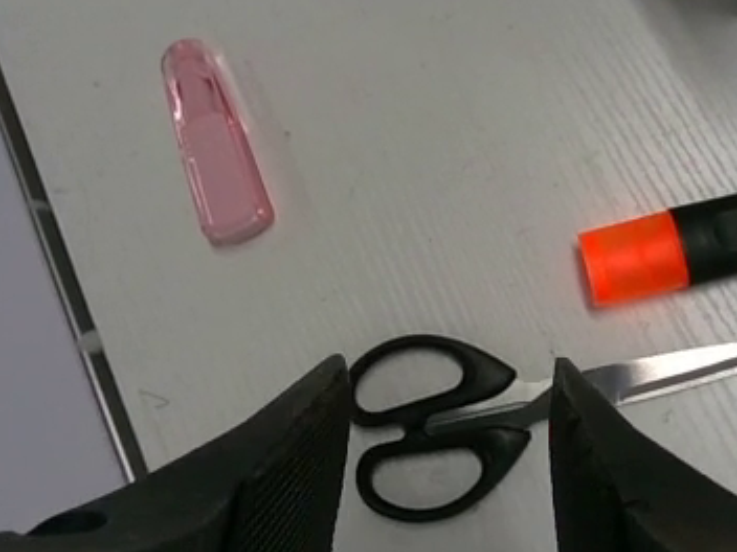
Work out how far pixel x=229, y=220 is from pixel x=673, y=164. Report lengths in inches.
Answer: ~6.5 inches
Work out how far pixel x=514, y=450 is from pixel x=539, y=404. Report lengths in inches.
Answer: ~0.7 inches
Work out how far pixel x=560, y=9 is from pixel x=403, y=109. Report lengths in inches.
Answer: ~2.8 inches
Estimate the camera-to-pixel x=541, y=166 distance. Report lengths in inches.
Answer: The camera is 11.6 inches from pixel x=541, y=166.
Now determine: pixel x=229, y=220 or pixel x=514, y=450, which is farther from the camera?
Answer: Pixel x=229, y=220 sits farther back.
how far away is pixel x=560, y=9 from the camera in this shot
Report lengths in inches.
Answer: About 11.9 inches.
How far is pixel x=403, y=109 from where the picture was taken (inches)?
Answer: It's 12.4 inches away.
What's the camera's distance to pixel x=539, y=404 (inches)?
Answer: Pixel x=539, y=404 sits about 10.8 inches away.
